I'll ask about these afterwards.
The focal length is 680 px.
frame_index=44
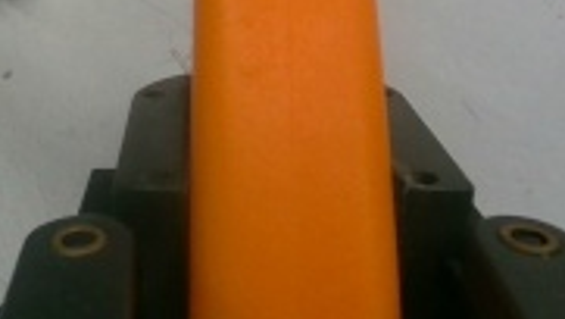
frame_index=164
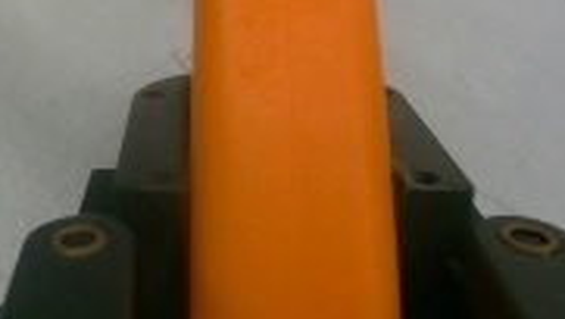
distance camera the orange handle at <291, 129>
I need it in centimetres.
7.8 centimetres

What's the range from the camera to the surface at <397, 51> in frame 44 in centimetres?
21.1 centimetres

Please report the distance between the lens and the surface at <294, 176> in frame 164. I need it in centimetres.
7.6 centimetres

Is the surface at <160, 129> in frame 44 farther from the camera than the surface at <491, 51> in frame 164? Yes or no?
no

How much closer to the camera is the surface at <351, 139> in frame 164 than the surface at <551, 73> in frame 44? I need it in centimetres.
13.2 centimetres

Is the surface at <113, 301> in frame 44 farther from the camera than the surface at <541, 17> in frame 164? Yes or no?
no

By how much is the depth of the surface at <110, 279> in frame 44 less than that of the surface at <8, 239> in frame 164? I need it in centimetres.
10.4 centimetres

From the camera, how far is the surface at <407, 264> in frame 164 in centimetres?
8.1 centimetres

